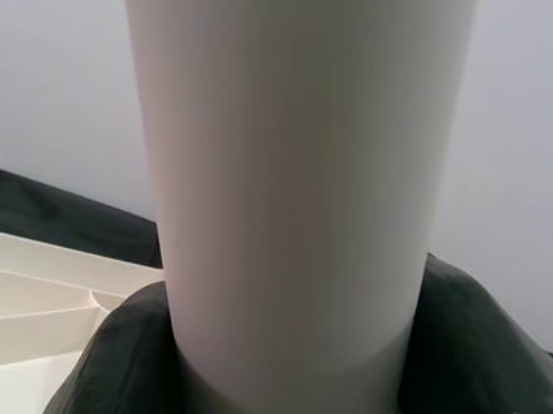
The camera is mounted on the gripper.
| distance camera to the smooth white tapered leg located at <292, 196> (cm) | 5.6 |
| depth of pixel <441, 374> (cm) | 6.6 |
| pixel <55, 15> z-depth (cm) | 43.8 |
| pixel <432, 365> distance from viewpoint (cm) | 6.8 |
| estimated depth of pixel <73, 132> (cm) | 45.6 |
| pixel <319, 290> depth value (cm) | 5.9 |
| pixel <373, 267> z-depth (cm) | 6.1 |
